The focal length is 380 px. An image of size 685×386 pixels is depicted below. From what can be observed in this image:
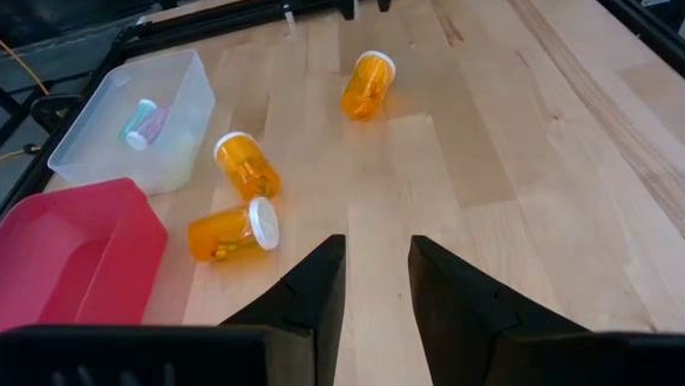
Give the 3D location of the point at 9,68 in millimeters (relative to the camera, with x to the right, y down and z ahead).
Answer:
(-3082, -1154, 3488)

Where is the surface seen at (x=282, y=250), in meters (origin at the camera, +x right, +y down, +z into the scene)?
(-0.053, 0.051, 0.337)

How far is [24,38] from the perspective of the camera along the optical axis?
11.512 ft

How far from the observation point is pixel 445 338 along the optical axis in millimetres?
77

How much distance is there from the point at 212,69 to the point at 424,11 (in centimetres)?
33.7

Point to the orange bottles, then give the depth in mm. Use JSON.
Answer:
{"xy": [236, 231], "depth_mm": 318}

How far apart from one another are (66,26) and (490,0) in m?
4.21

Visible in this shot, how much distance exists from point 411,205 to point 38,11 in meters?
4.42

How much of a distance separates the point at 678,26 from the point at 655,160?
1.841ft

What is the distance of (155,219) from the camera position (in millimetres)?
359

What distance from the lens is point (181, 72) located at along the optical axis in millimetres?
510

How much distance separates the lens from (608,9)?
475mm

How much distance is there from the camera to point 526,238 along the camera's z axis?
0.29m

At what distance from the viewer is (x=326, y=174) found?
38.7 cm

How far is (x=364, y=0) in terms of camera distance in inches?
25.05

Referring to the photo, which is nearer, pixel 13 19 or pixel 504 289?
pixel 504 289

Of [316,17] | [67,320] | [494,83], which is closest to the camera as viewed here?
[67,320]

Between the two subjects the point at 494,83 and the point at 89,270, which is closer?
the point at 89,270
